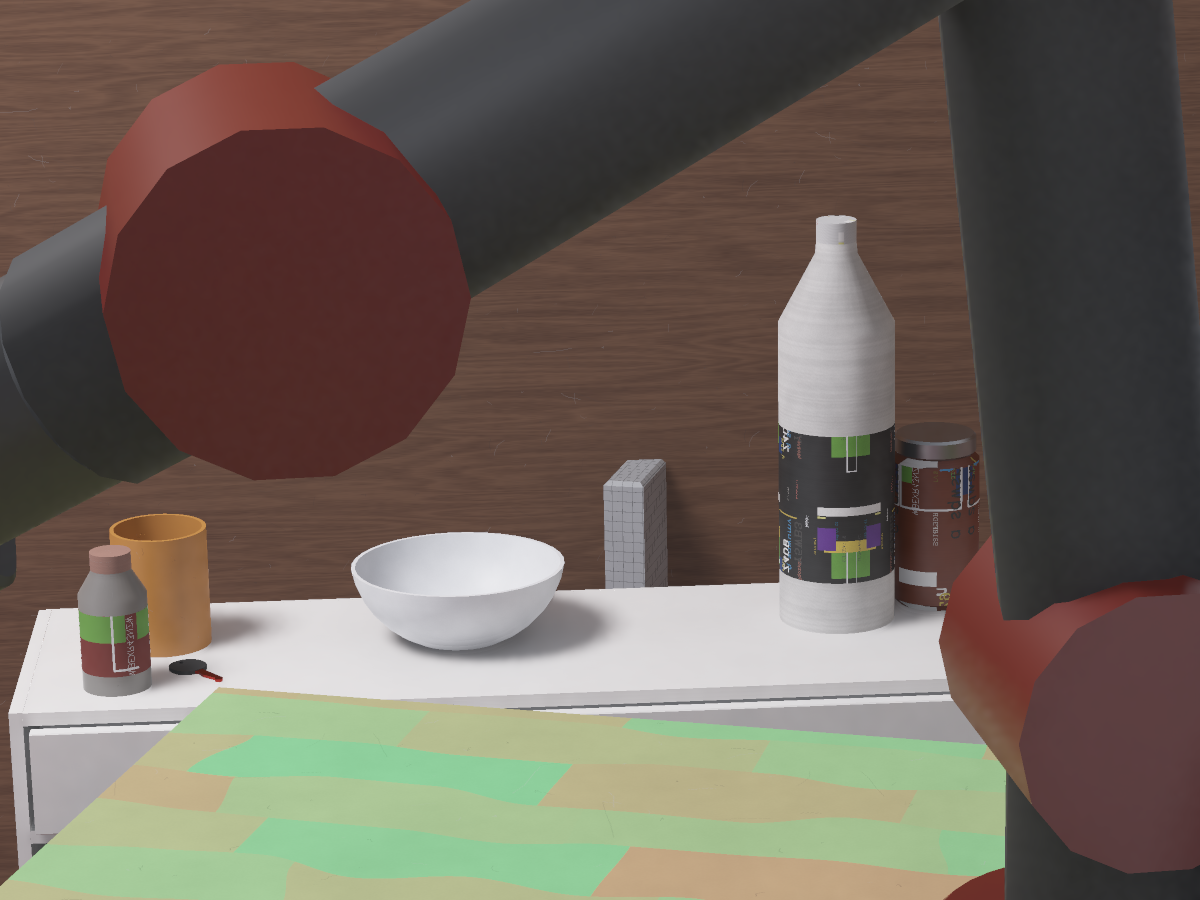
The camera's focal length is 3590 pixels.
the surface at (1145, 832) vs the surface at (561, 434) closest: surface at (1145, 832)
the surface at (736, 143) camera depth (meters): 3.3
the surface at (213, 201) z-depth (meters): 0.9
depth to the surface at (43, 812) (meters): 2.6
